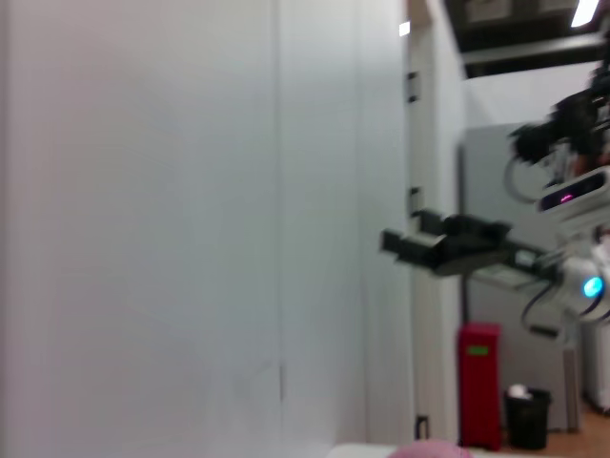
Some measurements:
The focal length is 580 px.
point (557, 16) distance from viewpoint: 3.68m
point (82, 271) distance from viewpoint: 0.41m
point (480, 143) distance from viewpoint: 1.95m
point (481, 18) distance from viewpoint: 3.79m
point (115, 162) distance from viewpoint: 0.44m
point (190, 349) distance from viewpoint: 0.53m
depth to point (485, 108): 2.31m
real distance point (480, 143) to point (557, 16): 2.27m
